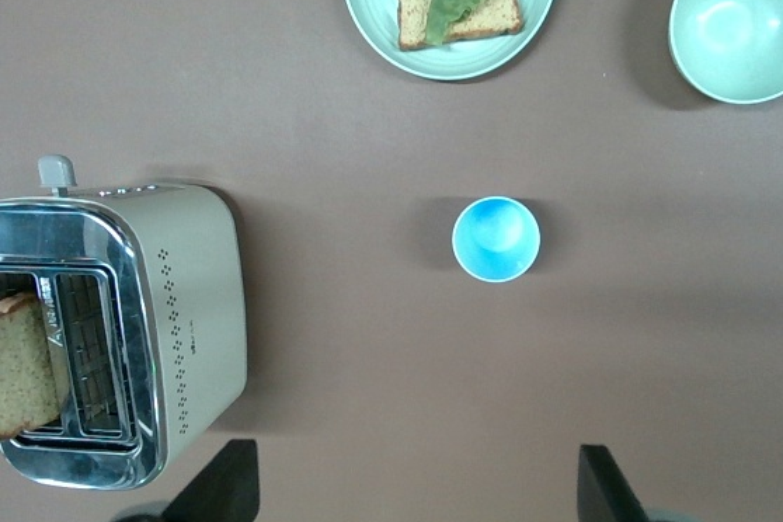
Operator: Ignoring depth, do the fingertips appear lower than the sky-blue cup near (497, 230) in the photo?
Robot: Yes
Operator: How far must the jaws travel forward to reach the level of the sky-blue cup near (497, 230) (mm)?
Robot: Around 399 mm
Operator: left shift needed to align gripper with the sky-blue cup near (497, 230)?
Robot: No
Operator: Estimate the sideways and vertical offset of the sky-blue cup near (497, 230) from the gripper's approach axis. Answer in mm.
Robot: Right: 54 mm and up: 66 mm
